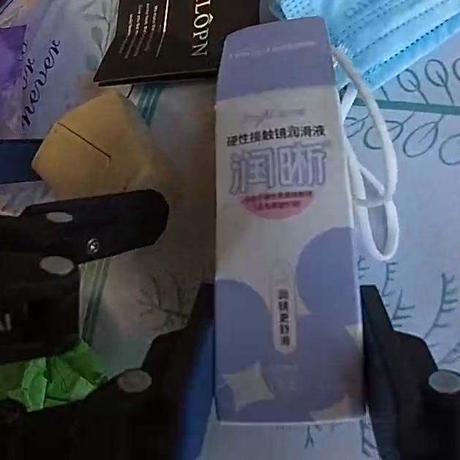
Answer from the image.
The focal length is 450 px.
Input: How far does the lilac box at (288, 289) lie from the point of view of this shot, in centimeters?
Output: Close to 10.1 centimetres.
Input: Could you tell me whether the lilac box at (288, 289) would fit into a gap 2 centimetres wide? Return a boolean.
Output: False
